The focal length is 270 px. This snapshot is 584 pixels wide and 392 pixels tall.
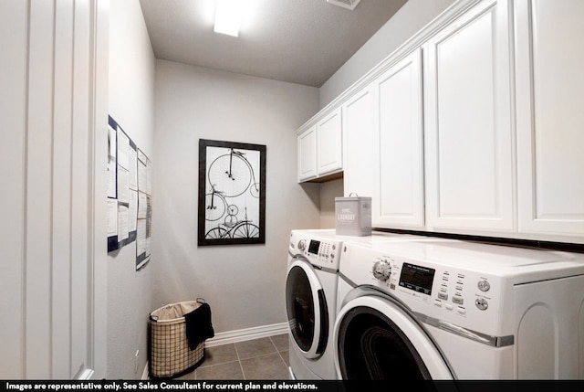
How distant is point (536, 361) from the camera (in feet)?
2.10

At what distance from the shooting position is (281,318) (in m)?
2.90

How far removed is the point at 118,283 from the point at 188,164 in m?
1.48

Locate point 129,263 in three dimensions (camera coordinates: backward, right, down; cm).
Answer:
(-158, -97, 40)

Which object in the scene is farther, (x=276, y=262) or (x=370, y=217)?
(x=276, y=262)

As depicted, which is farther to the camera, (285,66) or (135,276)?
(285,66)

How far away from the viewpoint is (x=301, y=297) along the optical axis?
1620mm

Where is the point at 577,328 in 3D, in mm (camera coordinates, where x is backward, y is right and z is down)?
(-724, 778, 361)

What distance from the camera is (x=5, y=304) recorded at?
411 mm

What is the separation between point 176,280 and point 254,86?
215cm

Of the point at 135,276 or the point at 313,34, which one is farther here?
the point at 313,34

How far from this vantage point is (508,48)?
3.40ft

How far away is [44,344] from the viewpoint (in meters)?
0.50

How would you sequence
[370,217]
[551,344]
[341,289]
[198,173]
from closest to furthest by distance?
[551,344]
[341,289]
[370,217]
[198,173]

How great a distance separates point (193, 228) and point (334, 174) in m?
1.47

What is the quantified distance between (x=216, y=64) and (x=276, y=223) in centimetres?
175

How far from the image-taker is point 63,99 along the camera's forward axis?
0.57m

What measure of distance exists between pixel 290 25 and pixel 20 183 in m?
2.17

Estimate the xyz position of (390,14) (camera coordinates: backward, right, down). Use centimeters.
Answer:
(-199, 74, -136)

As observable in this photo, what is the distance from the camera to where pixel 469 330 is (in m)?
0.65

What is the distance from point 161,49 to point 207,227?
1.70 meters

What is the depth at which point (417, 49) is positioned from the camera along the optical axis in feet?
4.83

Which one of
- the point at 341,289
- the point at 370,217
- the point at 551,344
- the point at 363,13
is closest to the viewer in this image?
the point at 551,344
